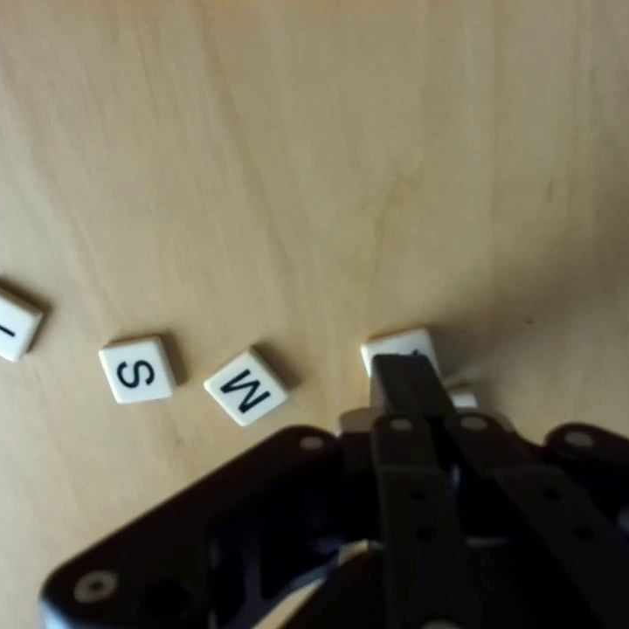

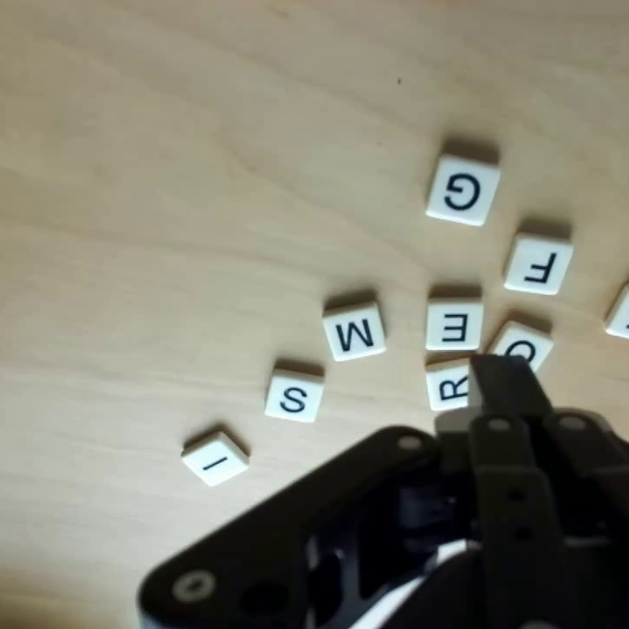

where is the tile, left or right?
Right
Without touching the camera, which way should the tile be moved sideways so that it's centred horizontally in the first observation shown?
Right
